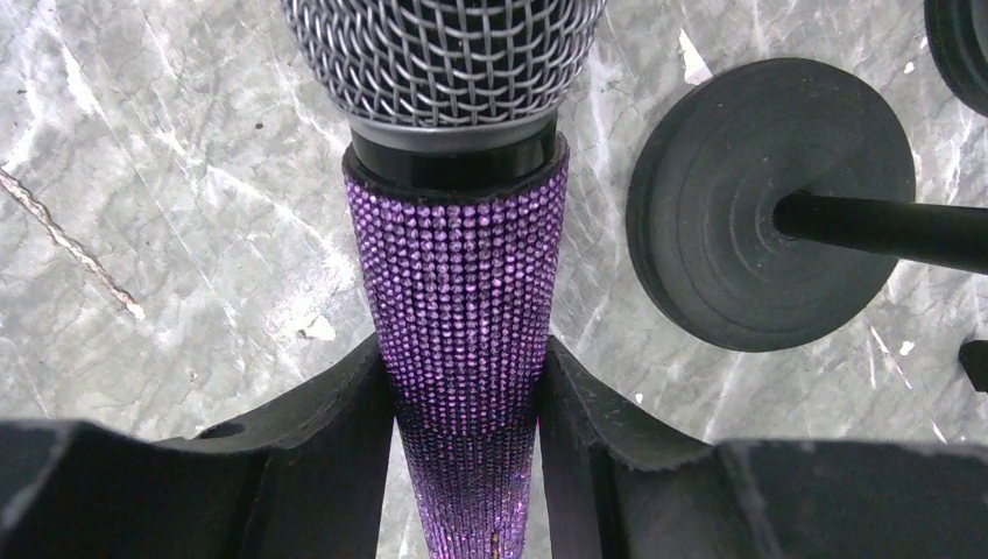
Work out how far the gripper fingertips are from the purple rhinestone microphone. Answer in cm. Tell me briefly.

About 9.5 centimetres.

